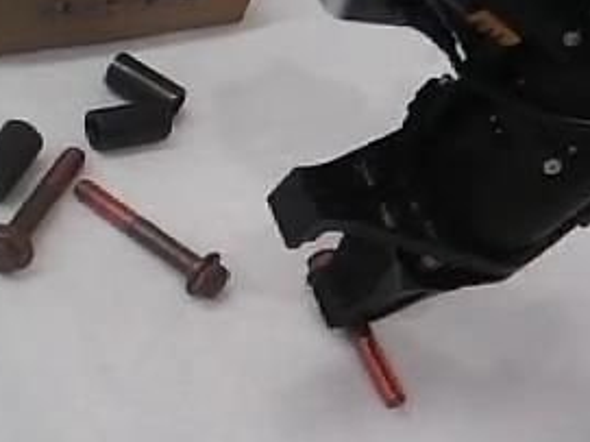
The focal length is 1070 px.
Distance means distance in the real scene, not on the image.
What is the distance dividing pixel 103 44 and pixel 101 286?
0.14 metres

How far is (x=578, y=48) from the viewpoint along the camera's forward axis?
0.30 metres

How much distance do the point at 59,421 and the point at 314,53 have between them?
10.56 inches

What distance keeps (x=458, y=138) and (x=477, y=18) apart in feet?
0.16

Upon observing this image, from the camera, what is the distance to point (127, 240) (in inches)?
17.39

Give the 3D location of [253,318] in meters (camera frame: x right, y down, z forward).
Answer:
(-0.017, 0.040, 0.441)

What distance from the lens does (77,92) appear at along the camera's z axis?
48.6 cm

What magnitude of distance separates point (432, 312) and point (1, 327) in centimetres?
18.8

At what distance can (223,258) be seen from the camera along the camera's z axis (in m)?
0.46

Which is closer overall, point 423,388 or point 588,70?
point 588,70

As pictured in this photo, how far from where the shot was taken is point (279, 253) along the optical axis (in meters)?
0.47

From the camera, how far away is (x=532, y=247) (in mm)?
363

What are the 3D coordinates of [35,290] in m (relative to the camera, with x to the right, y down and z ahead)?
(-0.097, 0.026, 0.411)

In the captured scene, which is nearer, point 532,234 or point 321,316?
point 532,234

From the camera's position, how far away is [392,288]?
1.280ft

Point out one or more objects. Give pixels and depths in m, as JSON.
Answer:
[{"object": "bolt", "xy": [382, 369], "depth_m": 0.429}]

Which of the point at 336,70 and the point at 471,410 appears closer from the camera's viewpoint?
the point at 471,410

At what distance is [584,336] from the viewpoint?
0.50m
